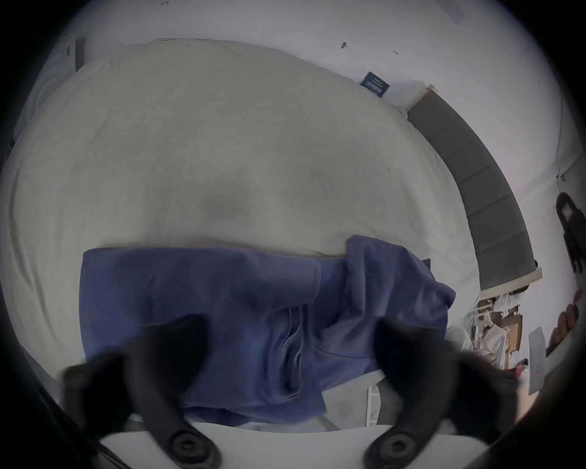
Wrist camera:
1. Which of these two is further from the camera: point (422, 169), point (193, 144)? Return JSON.
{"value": "point (422, 169)"}
2. Please compute the straight-line distance between point (193, 144) and point (312, 211). Measure in inches. Return JSON.
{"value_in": 6.7}
3. Does point (313, 249) fall at a range of less than 10in from the camera? Return JSON.
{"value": true}
4. What's the depth of point (312, 211) in this frame, in inches? Return JSON.
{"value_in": 8.1}
5. Please tell me the depth of point (221, 179) as seen from the camera. Measure in inches. Return JSON.
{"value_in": 6.8}
6. How far is point (301, 82) from me, looking through this camera, in inches? Return JSON.
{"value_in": 13.9}
